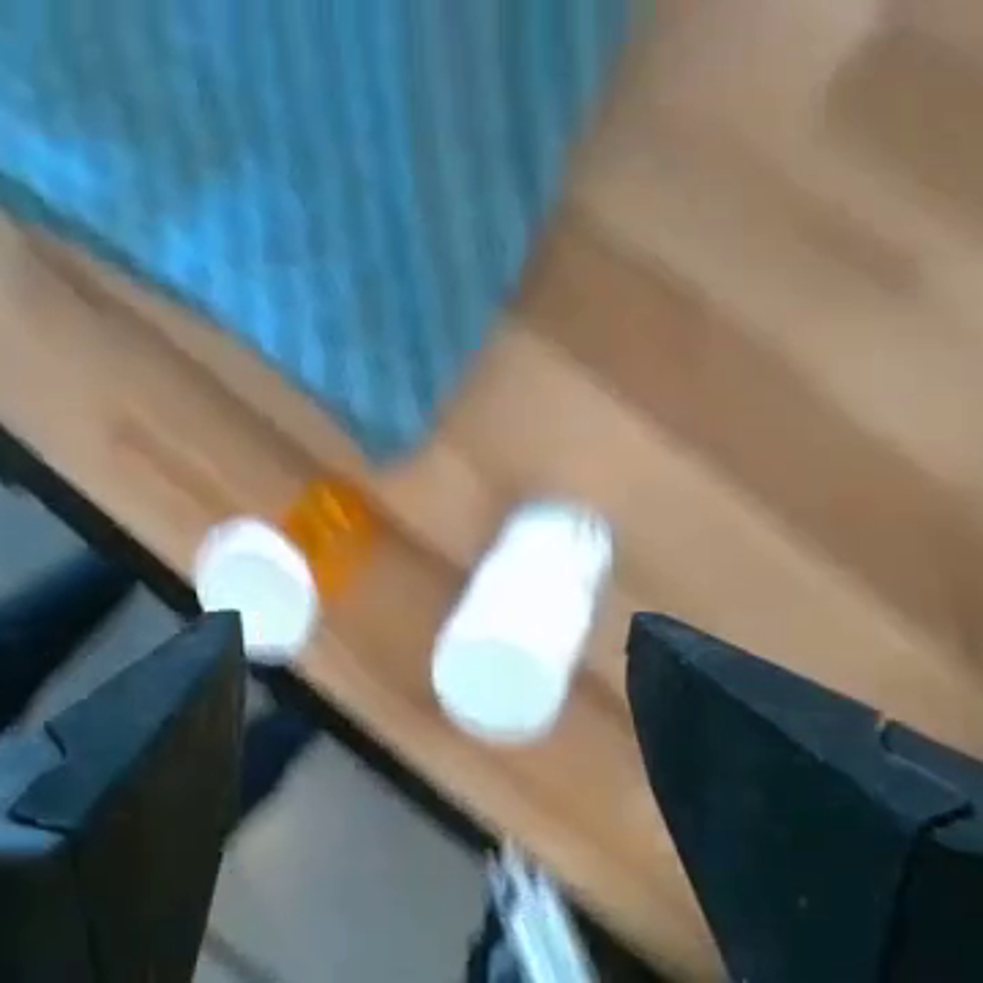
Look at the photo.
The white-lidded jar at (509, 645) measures 4 cm across.
